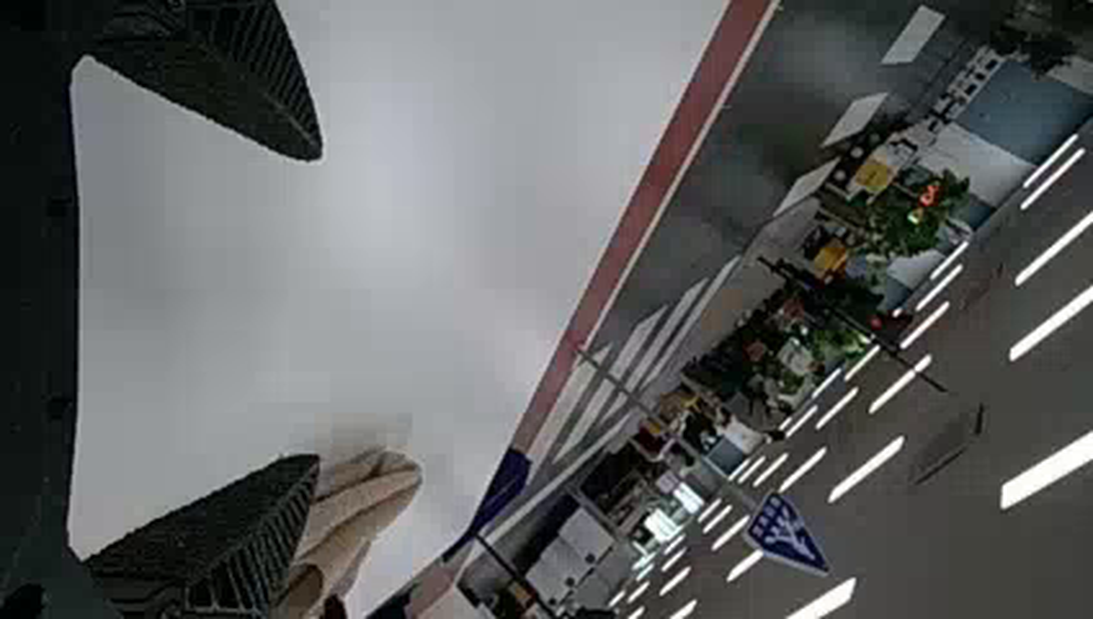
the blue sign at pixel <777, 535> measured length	0.45m
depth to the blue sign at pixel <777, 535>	3.21m
